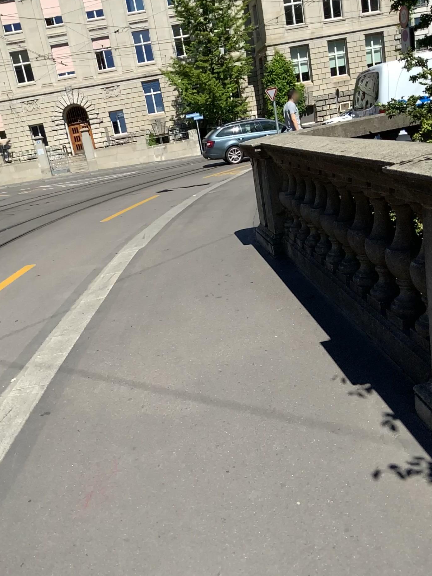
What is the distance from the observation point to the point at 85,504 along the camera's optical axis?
1.99 m

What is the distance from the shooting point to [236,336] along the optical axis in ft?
10.6

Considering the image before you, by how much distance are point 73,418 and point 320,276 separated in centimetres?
204

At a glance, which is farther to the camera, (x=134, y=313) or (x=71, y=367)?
(x=134, y=313)

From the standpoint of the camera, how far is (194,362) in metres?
2.99

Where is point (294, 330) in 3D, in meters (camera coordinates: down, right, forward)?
(0.27, 0.50, 3.15)

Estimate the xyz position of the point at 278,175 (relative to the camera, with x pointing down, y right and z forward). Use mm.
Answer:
(-1019, 569, 4512)

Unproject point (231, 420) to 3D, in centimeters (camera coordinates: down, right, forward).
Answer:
(63, 8, 234)

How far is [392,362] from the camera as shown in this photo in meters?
2.47

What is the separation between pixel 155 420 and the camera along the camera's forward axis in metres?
2.47

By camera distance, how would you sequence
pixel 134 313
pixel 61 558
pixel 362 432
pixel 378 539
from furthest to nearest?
pixel 134 313 > pixel 362 432 > pixel 61 558 > pixel 378 539

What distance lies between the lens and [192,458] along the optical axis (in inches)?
84.3

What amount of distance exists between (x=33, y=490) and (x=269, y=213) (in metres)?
3.41

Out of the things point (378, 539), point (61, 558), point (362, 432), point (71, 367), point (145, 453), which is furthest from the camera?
point (71, 367)

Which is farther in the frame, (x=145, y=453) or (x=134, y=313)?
(x=134, y=313)

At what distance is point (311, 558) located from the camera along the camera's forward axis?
1558 mm

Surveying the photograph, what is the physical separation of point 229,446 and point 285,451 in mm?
253

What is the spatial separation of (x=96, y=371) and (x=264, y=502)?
1.61 m

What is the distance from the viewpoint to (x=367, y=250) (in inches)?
108

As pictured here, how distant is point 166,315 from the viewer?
380 cm

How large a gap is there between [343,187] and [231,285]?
1579 mm

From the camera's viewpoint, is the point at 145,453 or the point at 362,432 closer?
the point at 362,432

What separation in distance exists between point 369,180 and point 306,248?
69.6 inches
